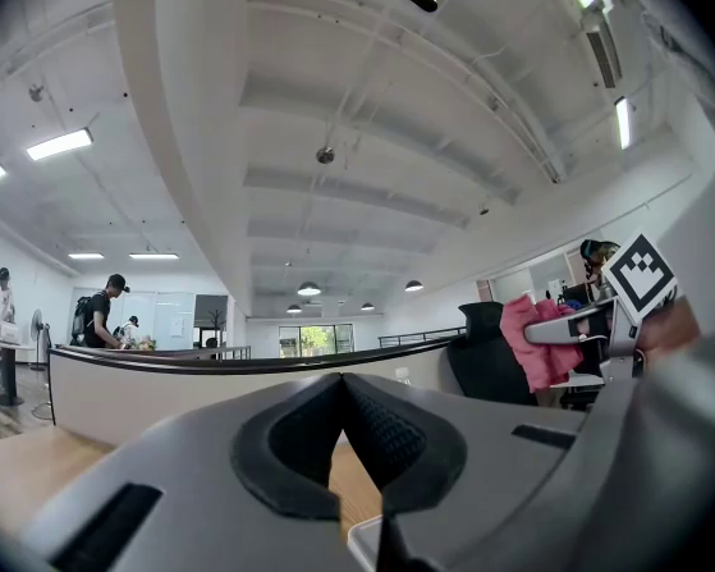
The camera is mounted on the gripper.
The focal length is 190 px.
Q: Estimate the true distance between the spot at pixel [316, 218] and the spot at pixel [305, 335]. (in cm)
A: Around 362.0 centimeters
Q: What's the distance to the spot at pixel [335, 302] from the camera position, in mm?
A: Around 6435 millimeters
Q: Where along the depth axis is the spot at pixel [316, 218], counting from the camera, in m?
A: Around 3.848 meters
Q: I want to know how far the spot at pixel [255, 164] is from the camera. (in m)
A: Around 2.436 meters
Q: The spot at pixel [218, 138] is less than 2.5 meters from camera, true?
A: Yep
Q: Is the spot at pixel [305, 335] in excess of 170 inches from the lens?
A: Yep
